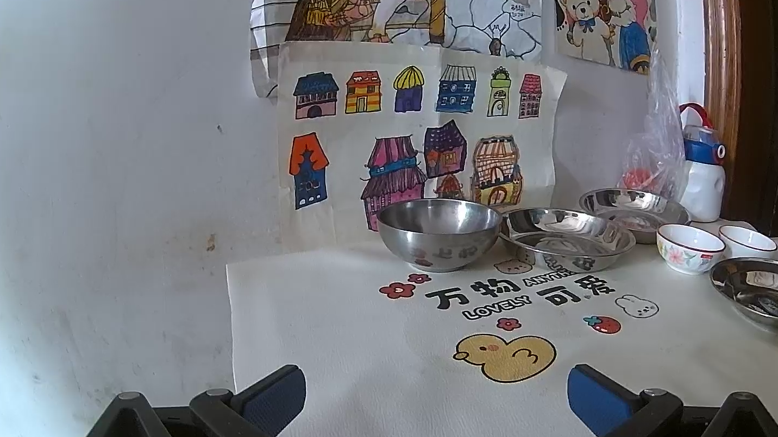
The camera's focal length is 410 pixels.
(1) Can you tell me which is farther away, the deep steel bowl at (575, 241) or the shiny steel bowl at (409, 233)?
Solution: the deep steel bowl
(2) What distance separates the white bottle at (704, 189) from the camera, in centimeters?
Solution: 54.3 centimeters
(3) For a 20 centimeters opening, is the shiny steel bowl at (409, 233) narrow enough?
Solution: yes
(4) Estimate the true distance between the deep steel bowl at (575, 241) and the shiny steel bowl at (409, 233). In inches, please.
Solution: 8.0 inches
